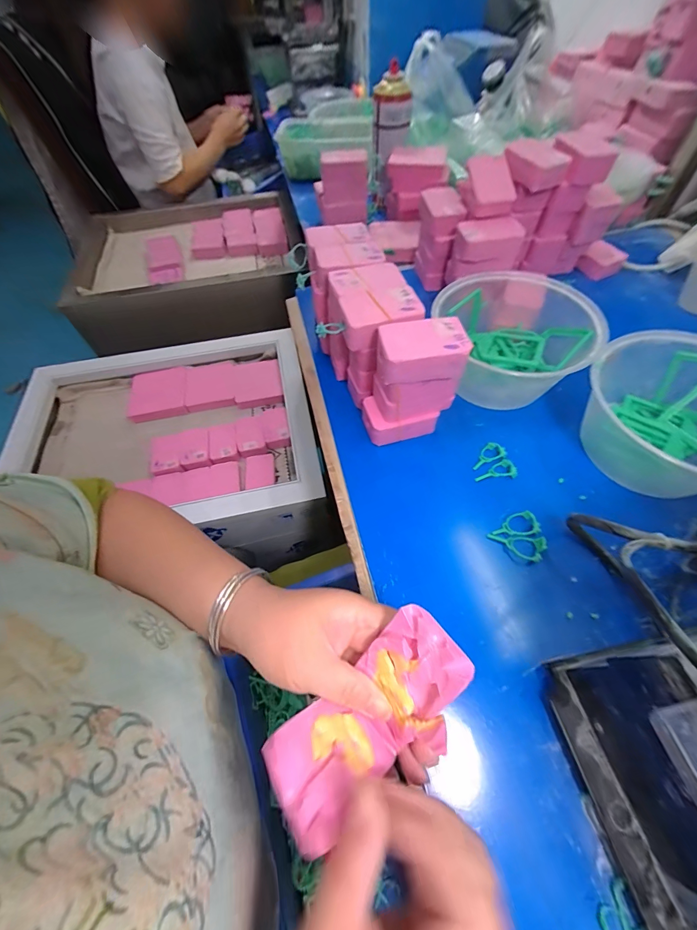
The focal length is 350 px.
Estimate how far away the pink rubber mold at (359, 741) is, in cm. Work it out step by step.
Edge pixels: (284, 818), (458, 645)
Physical size ≈ 12.5 cm
Apparent size = sqrt((458 - 284)^2 + (818 - 645)^2) = 245 px
Distance = focal length * physical size / apparent size = 350 * 12.5 / 245 = 17.9 cm
